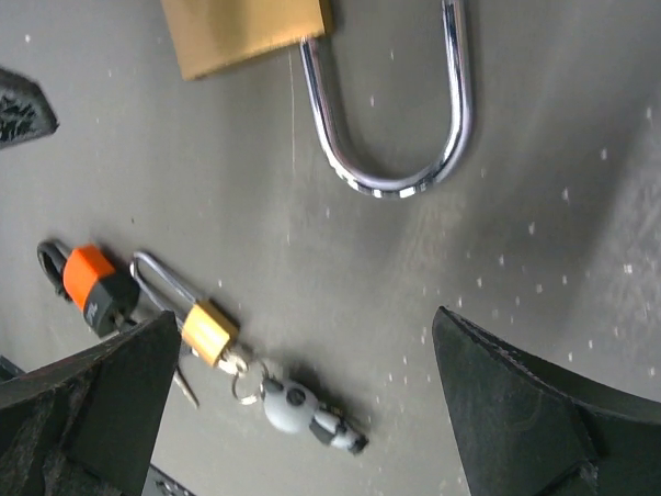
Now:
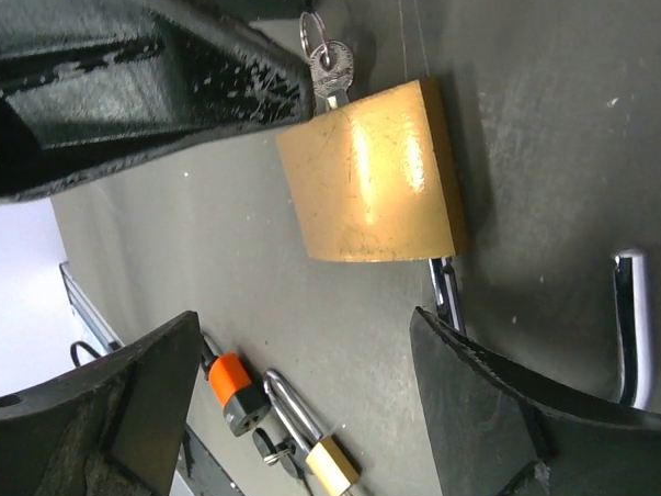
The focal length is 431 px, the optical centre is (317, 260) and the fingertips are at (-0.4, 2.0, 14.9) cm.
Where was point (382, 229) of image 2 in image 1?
[259, 16]
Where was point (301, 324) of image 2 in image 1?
[174, 182]
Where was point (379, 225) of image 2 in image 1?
[257, 12]
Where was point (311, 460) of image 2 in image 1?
[186, 332]
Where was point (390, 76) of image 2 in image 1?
out of view
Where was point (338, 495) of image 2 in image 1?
[216, 356]
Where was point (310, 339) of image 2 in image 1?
[183, 197]
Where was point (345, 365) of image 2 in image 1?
[222, 211]
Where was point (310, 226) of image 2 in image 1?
[186, 37]
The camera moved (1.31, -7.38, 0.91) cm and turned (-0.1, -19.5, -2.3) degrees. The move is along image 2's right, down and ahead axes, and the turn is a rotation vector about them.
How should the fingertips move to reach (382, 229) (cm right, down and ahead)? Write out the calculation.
In image 1: (259, 16)
Lens distortion: small
With the camera's turn undone = (259, 16) rotated by (0.1, 19.5, 2.3) degrees = (417, 12)
Parallax in y = 12 - 229 = -217 px
Pixels from centre = 12 - 260 = -248 px
Depth = (focal length * move down - pixels from centre * move ahead) / parallax = (431 * (-7.38) - (-248) * 0.91) / (-217) = (-3180.78 - (-225.68)) / (-217) = -2955.1 / (-217) = 13.6 cm
Right of the camera = (x - centre x) * depth / focal length = (382 - 317) * 13.6 / 431 = 2.1 cm
Down from the camera = (y - centre y) * depth / focal length = (229 - 260) * 13.6 / 431 = -1.0 cm
From the fingertips = (right, down, depth) - fingertips = (2.1, -1.0, 13.6) - (-0.4, 2.0, 14.9) = (2.5, -3.0, -1.3) cm
If I closed now, would that point be between the fingertips? no
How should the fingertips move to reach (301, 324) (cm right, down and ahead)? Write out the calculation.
In image 1: (174, 182)
Lens distortion: small
With the camera's turn undone = (174, 182) rotated by (0.1, 19.5, 2.3) degrees = (329, 183)
Parallax in y = 183 - 324 = -141 px
Pixels from centre = 183 - 260 = -77 px
Depth = (focal length * move down - pixels from centre * move ahead) / parallax = (431 * (-7.38) - (-77) * 0.91) / (-141) = (-3180.78 - (-70.07)) / (-141) = -3110.71 / (-141) = 22.1 cm
Right of the camera = (x - centre x) * depth / focal length = (301 - 317) * 22.1 / 431 = -0.8 cm
Down from the camera = (y - centre y) * depth / focal length = (324 - 260) * 22.1 / 431 = 3.3 cm
From the fingertips = (right, down, depth) - fingertips = (-0.8, 3.3, 22.1) - (-0.4, 2.0, 14.9) = (-0.4, 1.3, 7.2) cm
If I closed now, would that point be between the fingertips? no
